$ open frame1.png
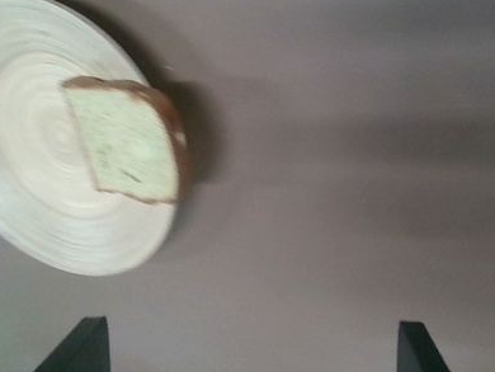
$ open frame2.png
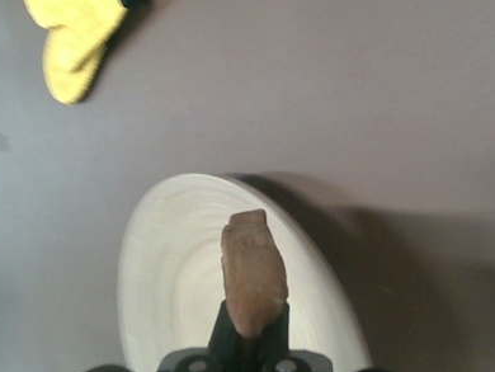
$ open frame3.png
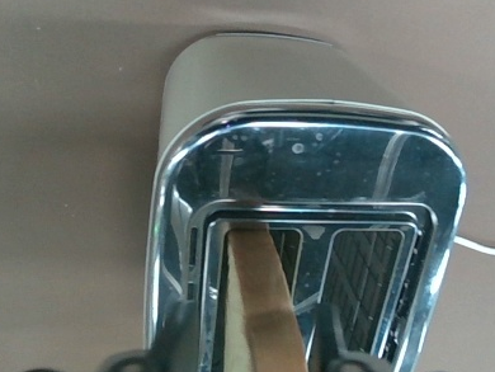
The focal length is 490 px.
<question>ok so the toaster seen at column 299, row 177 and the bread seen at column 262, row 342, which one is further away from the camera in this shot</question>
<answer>toaster</answer>
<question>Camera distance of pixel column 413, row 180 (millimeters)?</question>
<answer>224</answer>
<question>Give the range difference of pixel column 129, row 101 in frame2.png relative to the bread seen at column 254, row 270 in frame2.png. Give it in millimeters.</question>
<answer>366</answer>
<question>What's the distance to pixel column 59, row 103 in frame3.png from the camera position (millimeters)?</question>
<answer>372</answer>
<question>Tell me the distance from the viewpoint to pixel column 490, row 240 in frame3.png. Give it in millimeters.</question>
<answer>490</answer>
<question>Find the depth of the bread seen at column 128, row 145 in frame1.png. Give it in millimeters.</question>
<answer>446</answer>
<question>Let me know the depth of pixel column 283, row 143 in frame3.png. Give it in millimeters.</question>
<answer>210</answer>
